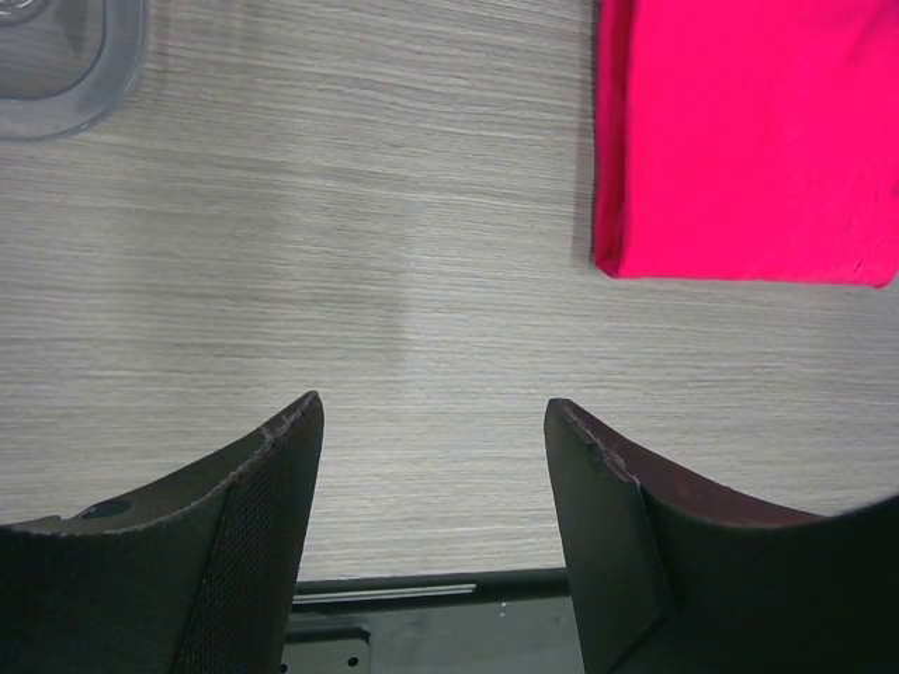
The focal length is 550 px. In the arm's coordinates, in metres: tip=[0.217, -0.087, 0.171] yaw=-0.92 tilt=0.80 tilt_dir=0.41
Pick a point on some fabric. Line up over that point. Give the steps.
Fabric: pixel (747, 115)
Spot straight below the gripper: (370, 342)
Offset right in the picture ~ 0.229 m
Offset up in the picture ~ 0.135 m
Picture right, in the arm's axes = (cos(yaw), sin(yaw)) = (cos(-0.92), sin(-0.92)) = (0.606, -0.796)
Picture up, in the arm's axes = (-sin(yaw), cos(yaw)) = (0.796, 0.606)
Move = offset right * picture right + offset up * picture up = 0.229 * (0.606, -0.796) + 0.135 * (0.796, 0.606) = (0.246, -0.100) m
Goal = tip + move = (0.217, -0.087) + (0.246, -0.100) = (0.463, -0.187) m
Distance to move = sqrt(0.246**2 + (-0.100)**2) = 0.266 m
Already lined up (within 0.02 m)? 0.266 >= 0.02, so no
